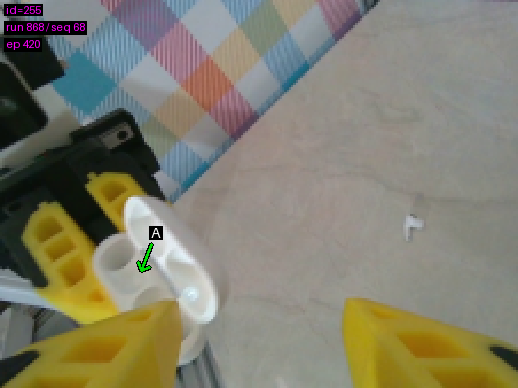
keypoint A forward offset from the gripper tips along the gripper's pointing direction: 3.3 centimeters
